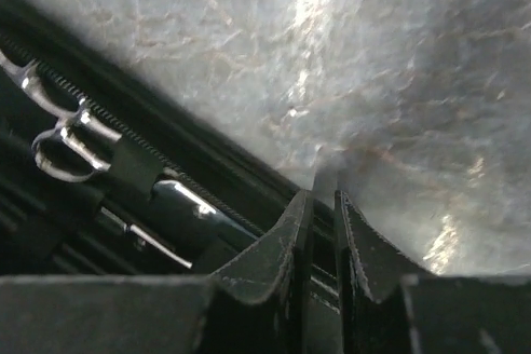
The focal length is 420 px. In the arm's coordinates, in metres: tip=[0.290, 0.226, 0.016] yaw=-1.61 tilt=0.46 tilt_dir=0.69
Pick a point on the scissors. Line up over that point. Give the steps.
Scissors: at (25, 76)
Going straight down, the gripper lands at: (328, 192)
Gap right in the picture ≈ -0.115 m
Gap up in the picture ≈ 0.037 m
Picture right, in the arm's axes = (cos(yaw), sin(yaw)) = (cos(-1.61), sin(-1.61)) = (-0.039, -0.999)
Picture up, in the arm's axes = (-sin(yaw), cos(yaw)) = (0.999, -0.039)
Move = gap right × picture right + gap up × picture up = -0.115 × (-0.039, -0.999) + 0.037 × (0.999, -0.039) = (0.041, 0.113) m
Target = tip + move = (0.290, 0.226) + (0.041, 0.113) = (0.331, 0.339) m
Distance to move = √(0.041² + 0.113²) = 0.120 m
Already lined up (within 0.02 m)? 0.120 ≥ 0.02, so no
